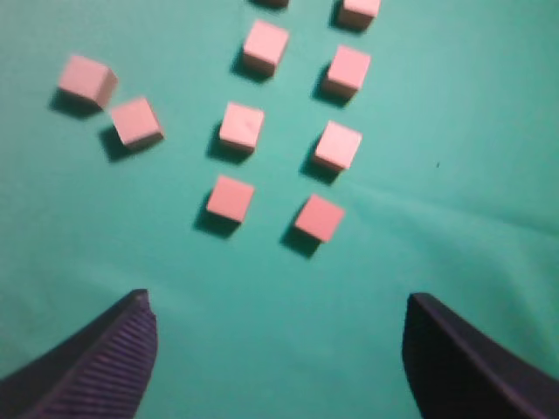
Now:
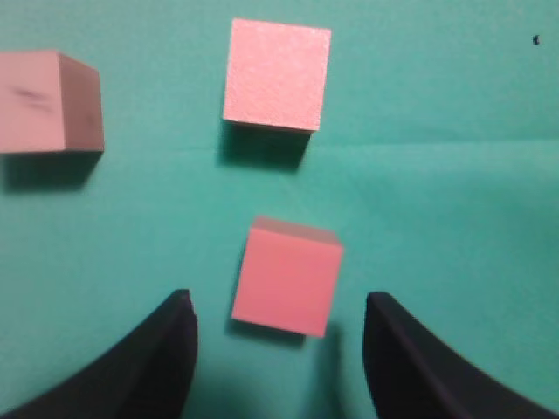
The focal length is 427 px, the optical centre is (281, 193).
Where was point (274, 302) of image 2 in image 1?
[314, 224]
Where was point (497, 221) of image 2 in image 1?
[406, 232]
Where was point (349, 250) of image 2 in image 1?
[342, 225]
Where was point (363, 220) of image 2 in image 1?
[351, 214]
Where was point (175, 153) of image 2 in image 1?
[283, 162]
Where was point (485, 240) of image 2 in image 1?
[399, 238]
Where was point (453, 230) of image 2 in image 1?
[387, 230]
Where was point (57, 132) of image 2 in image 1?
[256, 137]
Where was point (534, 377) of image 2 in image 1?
[406, 308]
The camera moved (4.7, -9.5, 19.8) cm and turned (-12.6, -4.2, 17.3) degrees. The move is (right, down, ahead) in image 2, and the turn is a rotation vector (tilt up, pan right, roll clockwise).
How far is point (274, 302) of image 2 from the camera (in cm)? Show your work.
In image 1: (314, 224)
Lens distortion: small
Corrected for the turn = (314, 224) rotated by (12.6, 4.2, -17.3) degrees = (340, 115)
Shift in y = 115 − 302 = -187 px
Pixels from centre = 115 − 193 = -78 px
Depth = (focal length × move down − pixels from centre × move ahead) ÷ shift = (427 × (-9.5) − (-78) × 19.8) ÷ (-187) = (-4056.5 − (-1544.4)) ÷ (-187) = -2512.1 ÷ (-187) = 13.4 cm
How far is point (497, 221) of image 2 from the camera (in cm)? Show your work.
In image 1: (406, 232)
Lens distortion: small
Corrected for the turn = (406, 232) rotated by (12.6, 4.2, -17.3) degrees = (434, 93)
Shift in y = 93 − 221 = -128 px
Pixels from centre = 93 − 193 = -100 px
Depth = (focal length × move down − pixels from centre × move ahead) ÷ shift = (427 × (-9.5) − (-100) × 19.8) ÷ (-128) = (-4056.5 − (-1980)) ÷ (-128) = -2076.5 ÷ (-128) = 16.2 cm
